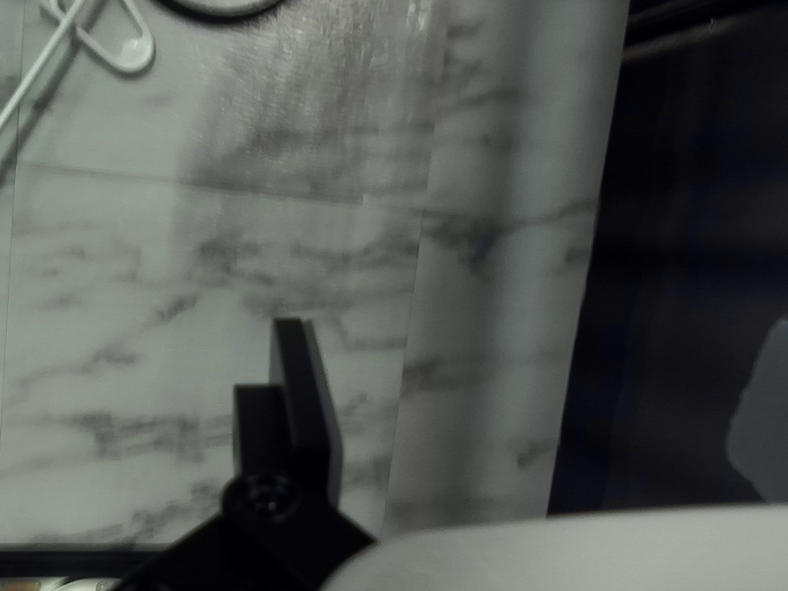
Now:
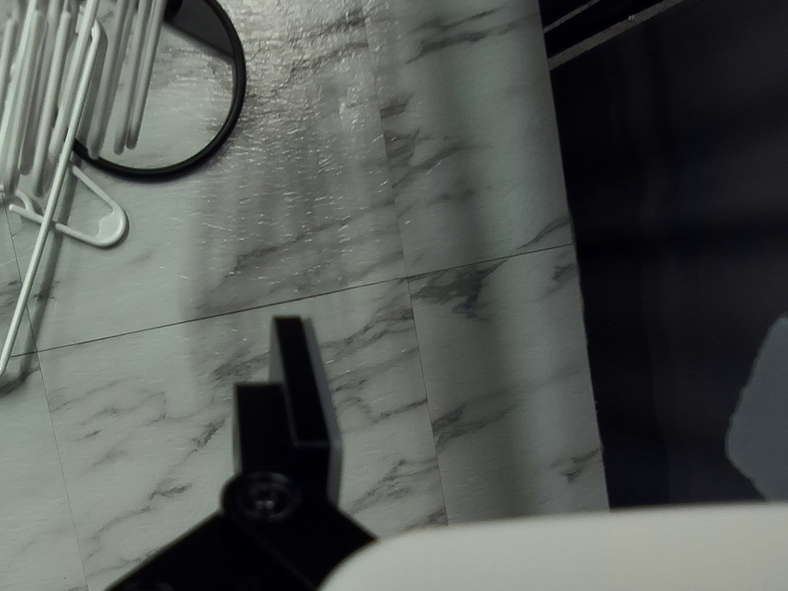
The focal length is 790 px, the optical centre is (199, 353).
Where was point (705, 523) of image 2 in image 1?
on the gripper
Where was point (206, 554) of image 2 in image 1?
on the gripper
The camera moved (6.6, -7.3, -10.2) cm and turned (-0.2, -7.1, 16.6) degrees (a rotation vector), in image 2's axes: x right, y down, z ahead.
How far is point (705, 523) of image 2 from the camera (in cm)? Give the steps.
In image 1: it moves with the camera, so can't triangulate
Depth by eye ≈ 7.6 cm
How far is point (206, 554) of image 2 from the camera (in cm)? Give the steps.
In image 1: it moves with the camera, so can't triangulate
Depth by eye ≈ 10.1 cm
